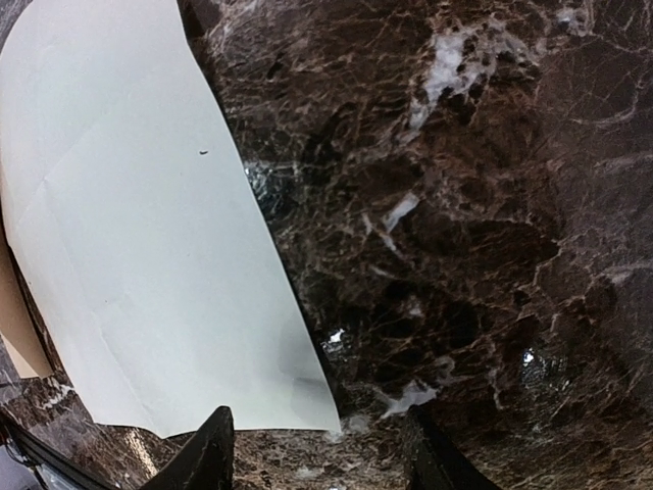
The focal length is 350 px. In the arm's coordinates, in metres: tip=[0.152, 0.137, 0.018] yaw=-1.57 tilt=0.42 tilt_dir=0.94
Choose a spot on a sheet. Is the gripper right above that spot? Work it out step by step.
Sheet: at (141, 244)
Going straight down, the gripper lands at: (330, 402)
Offset right in the image ≈ -0.075 m
Offset up in the image ≈ 0.046 m
Image right, in the arm's axes = (cos(yaw), sin(yaw)) = (cos(-1.57), sin(-1.57)) = (0.001, -1.000)
Image up, in the arm's axes = (-sin(yaw), cos(yaw)) = (1.000, 0.001)
Move = offset right × image right + offset up × image up = -0.075 × (0.001, -1.000) + 0.046 × (1.000, 0.001) = (0.046, 0.075) m
New position = tip + move = (0.152, 0.137) + (0.046, 0.075) = (0.198, 0.212) m
Distance to move = √(0.046² + 0.075²) = 0.088 m
Lined up (within 0.02 m)? 0.088 ≥ 0.02, so no
